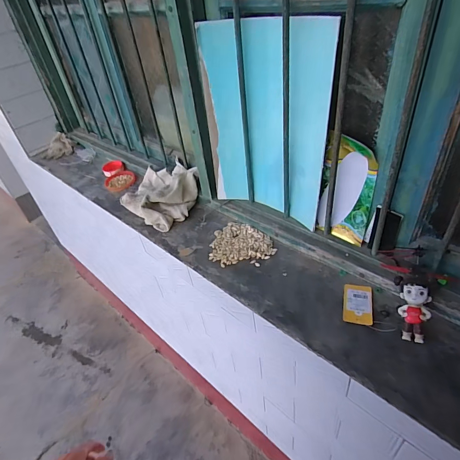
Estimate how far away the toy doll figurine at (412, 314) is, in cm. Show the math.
Opposite edges: (411, 275), (418, 343)
Actual span: about 11.1 cm
Span in pixels = sqrt((418 - 411)^2 + (343 - 275)^2) = 68 px
Focal length: about 320 px
Depth = focal length * actual span / span in pixels = 320 * 11.1 / 68 = 52.2 cm
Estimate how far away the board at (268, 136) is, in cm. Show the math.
Opposite edges: (309, 16), (309, 230)
Actual span: about 43.2 cm
Span in pixels = 230 - 16 = 214 px
Depth = focal length * actual span / span in pixels = 320 * 43.2 / 214 = 64.6 cm
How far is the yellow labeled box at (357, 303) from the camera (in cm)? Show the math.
Opposite edges: (357, 285), (357, 324)
Actual span: about 7.1 cm
Span in pixels = 324 - 285 = 39 px
Depth = focal length * actual span / span in pixels = 320 * 7.1 / 39 = 58.3 cm
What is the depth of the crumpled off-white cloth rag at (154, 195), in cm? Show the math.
Opposite edges: (196, 167), (145, 224)
Actual span: about 20.9 cm
Span in pixels = sqrt((196 - 145)^2 + (224 - 167)^2) = 76 px
Depth = focal length * actual span / span in pixels = 320 * 20.9 / 76 = 88.0 cm
